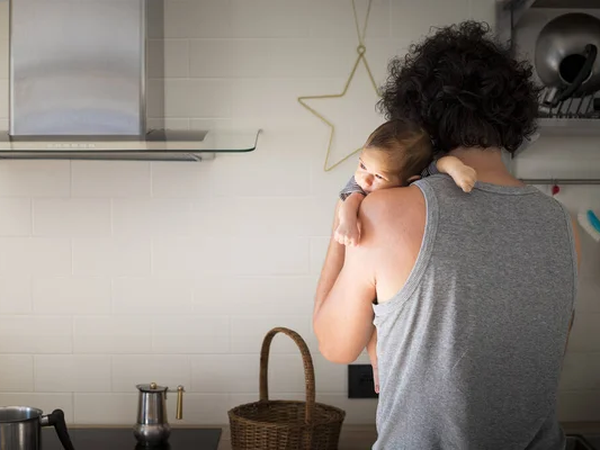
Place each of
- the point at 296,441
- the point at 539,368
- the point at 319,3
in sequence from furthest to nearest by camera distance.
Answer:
the point at 319,3 → the point at 296,441 → the point at 539,368

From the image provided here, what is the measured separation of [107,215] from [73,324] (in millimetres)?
355

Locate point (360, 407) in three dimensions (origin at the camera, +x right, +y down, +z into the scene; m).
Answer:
(0.19, 0.57, 2.63)

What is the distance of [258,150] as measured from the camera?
260 centimetres

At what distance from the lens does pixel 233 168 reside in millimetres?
2609

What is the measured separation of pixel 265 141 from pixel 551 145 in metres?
0.88

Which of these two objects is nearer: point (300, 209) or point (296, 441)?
point (296, 441)

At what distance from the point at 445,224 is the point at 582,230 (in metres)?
1.47

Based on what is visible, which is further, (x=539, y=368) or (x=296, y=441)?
(x=296, y=441)

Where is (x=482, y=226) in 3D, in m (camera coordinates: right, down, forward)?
(0.28, 0.00, 1.32)

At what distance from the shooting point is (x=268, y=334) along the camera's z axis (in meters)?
2.39

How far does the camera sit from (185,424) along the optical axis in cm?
263

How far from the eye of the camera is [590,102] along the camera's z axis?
7.93 feet

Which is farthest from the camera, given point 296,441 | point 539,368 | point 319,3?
point 319,3

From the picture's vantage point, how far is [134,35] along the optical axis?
228 cm

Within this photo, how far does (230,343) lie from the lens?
2.63 meters

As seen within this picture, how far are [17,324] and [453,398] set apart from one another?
5.65 feet

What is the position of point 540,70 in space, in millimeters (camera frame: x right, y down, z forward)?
(662, -426, 2330)

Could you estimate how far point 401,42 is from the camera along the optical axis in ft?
8.53

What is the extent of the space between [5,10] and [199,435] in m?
1.42

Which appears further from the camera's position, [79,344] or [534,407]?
[79,344]

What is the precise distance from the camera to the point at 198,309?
8.61 feet

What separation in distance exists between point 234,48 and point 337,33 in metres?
0.32
